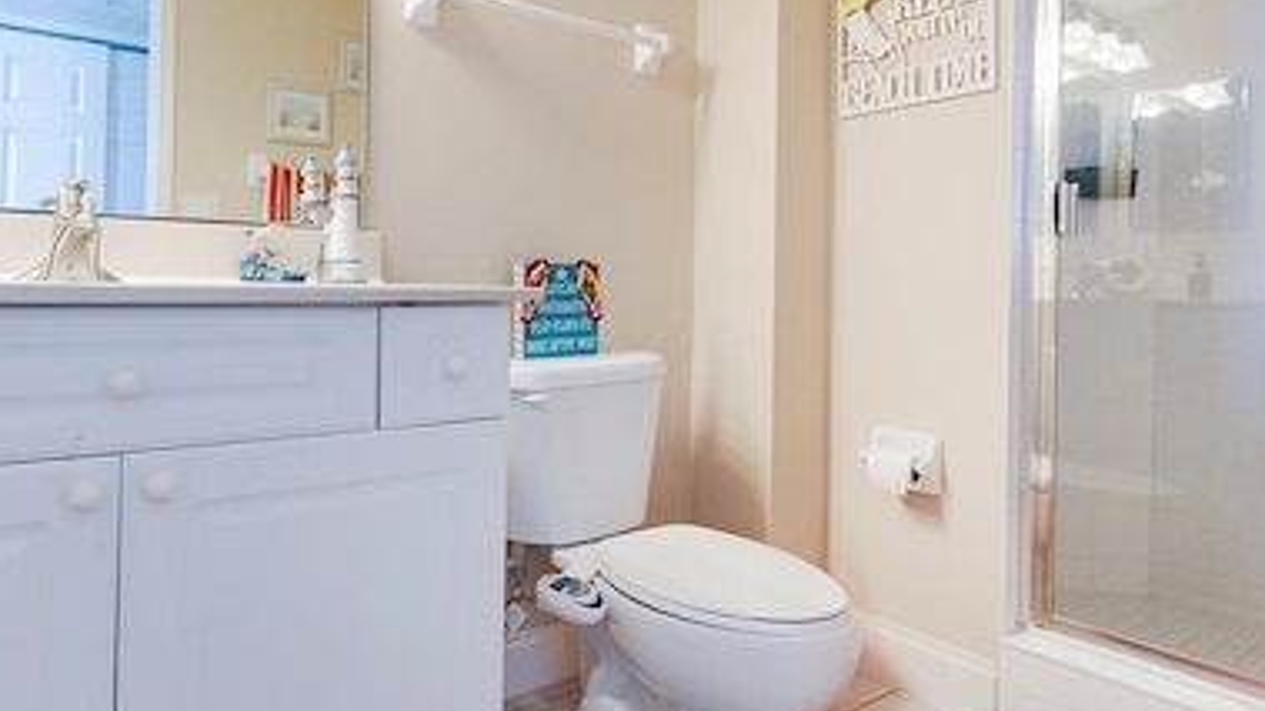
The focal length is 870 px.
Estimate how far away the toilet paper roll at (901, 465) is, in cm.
191.0
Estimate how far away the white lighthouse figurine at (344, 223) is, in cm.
149.5
